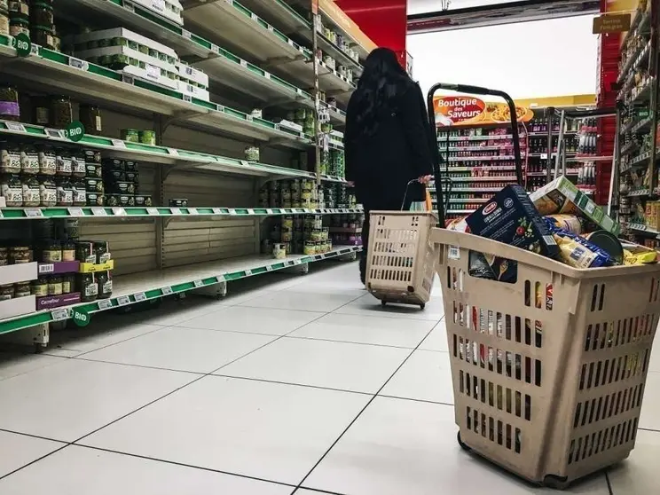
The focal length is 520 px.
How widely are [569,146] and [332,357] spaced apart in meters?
10.3

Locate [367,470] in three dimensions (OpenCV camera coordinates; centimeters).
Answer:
(10, 60, 140)

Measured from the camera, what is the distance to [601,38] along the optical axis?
8.62m

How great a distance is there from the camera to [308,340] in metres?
2.80

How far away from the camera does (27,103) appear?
3029mm

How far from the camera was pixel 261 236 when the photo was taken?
5.96 m

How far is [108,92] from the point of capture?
10.8ft

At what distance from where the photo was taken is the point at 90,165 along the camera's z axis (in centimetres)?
273

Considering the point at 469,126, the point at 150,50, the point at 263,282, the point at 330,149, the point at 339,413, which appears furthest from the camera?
the point at 469,126

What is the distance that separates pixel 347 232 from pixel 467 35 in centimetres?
722

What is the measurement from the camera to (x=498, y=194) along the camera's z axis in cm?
138

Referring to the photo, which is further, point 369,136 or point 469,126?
point 469,126

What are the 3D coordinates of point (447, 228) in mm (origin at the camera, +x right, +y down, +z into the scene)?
(355, -58, 1569)

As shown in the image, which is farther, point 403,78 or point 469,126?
point 469,126

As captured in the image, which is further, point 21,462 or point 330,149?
point 330,149

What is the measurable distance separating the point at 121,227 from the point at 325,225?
419cm

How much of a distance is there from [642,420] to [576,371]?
0.81 m

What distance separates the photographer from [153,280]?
3449 millimetres

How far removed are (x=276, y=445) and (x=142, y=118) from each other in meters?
3.18

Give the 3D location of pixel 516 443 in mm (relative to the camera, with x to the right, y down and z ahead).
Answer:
(486, 509, 1352)

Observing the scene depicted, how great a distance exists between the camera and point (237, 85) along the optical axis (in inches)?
202

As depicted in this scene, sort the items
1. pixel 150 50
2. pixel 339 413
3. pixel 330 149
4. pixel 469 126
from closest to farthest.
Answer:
pixel 339 413 → pixel 150 50 → pixel 330 149 → pixel 469 126

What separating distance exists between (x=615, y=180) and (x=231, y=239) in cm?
454
